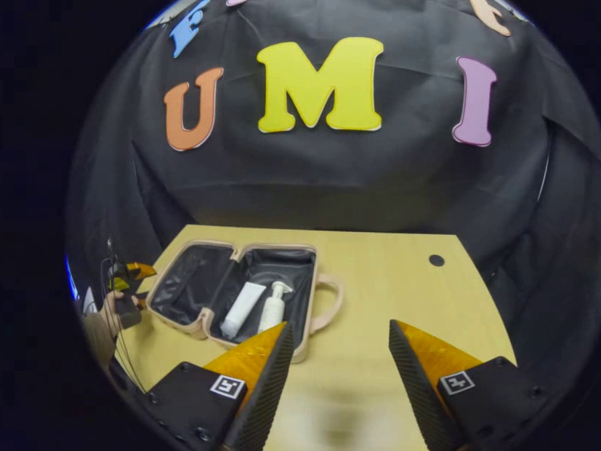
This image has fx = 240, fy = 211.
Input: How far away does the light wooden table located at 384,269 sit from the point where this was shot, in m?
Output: 0.639 m
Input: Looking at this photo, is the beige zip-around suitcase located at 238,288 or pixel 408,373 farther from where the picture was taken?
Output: The beige zip-around suitcase located at 238,288
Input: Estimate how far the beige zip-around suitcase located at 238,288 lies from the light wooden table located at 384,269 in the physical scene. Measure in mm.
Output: 405 mm
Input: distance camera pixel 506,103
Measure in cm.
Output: 45.2 cm
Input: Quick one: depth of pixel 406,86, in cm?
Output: 51.4 cm
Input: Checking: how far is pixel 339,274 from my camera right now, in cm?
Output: 63.7 cm
